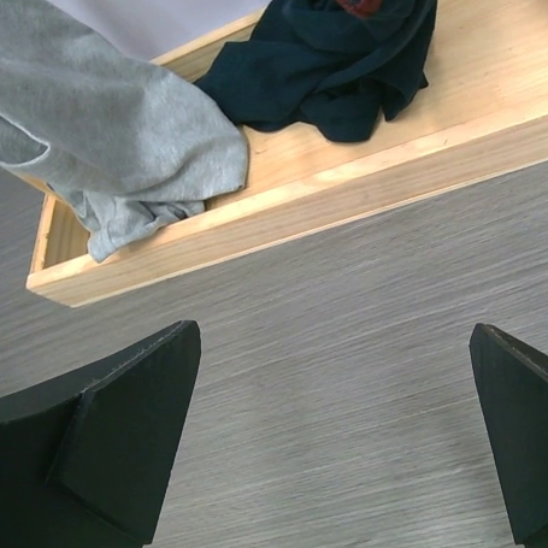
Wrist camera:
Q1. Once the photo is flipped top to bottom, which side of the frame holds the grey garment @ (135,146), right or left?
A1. left

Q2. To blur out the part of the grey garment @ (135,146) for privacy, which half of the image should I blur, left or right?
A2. left

